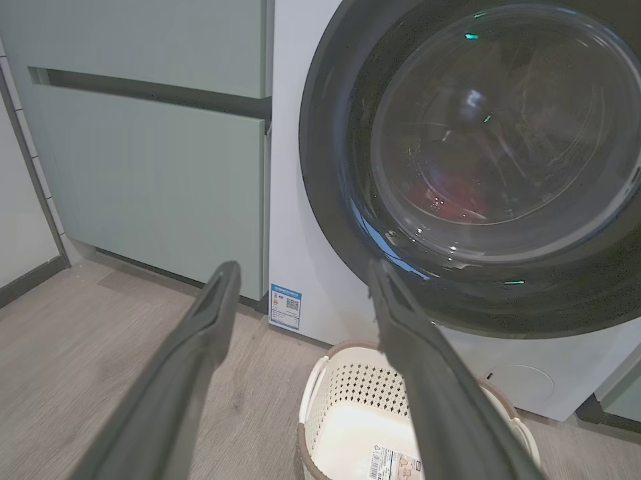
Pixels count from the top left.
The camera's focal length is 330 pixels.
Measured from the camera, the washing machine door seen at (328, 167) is 469 millimetres away.
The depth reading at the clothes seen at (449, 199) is 487 millimetres.
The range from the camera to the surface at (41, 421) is 591 millimetres.
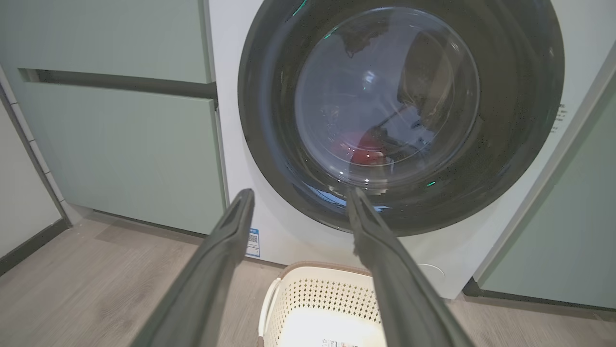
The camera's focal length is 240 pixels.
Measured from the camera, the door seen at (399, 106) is 416 millimetres away.
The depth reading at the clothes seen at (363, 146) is 471 millimetres.
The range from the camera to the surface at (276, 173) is 478 millimetres.
